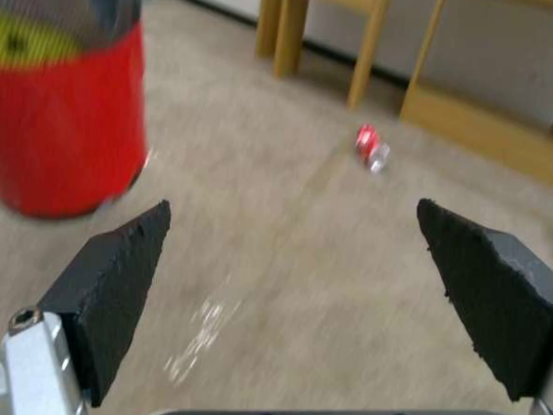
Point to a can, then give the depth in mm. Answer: [371, 146], 879 millimetres
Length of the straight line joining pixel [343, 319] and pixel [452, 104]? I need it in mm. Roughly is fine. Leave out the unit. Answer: 976
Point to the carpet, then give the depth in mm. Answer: [270, 250], 548 millimetres
